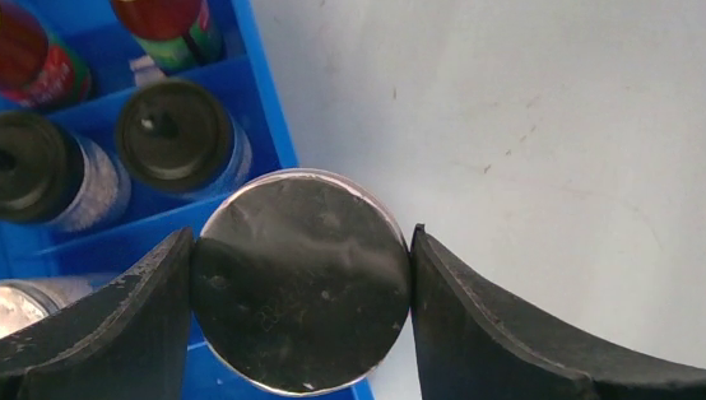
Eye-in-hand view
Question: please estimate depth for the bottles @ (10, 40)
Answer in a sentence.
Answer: The camera sees the bottles @ (10, 40) at a depth of 280 millimetres.

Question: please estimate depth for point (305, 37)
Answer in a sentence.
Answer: The camera sees point (305, 37) at a depth of 415 millimetres.

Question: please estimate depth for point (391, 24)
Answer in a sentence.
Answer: The camera sees point (391, 24) at a depth of 421 millimetres.

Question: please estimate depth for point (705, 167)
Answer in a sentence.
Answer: The camera sees point (705, 167) at a depth of 427 millimetres.

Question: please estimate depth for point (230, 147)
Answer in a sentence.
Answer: The camera sees point (230, 147) at a depth of 293 millimetres.

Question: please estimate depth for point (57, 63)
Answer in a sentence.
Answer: The camera sees point (57, 63) at a depth of 326 millimetres.

